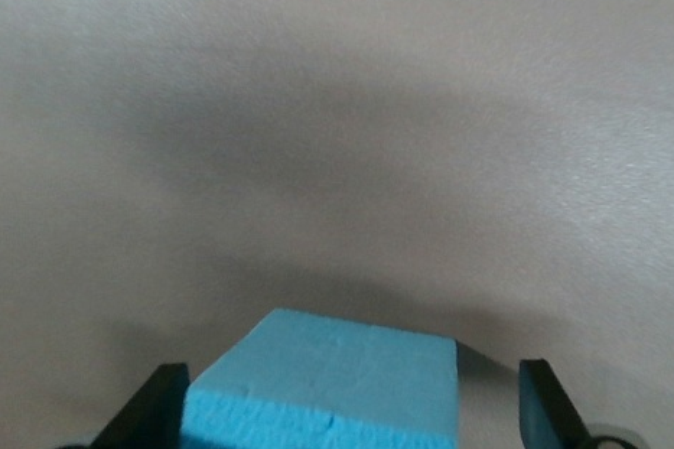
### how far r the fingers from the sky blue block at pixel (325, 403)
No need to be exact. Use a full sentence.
The gap between the jaw tips and the sky blue block at pixel (325, 403) is about 4 centimeters.

